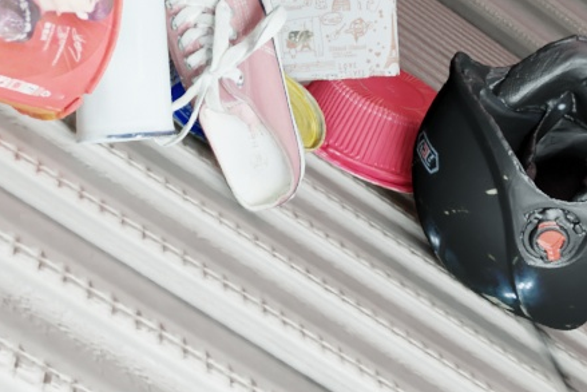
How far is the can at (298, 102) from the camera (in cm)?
100.8
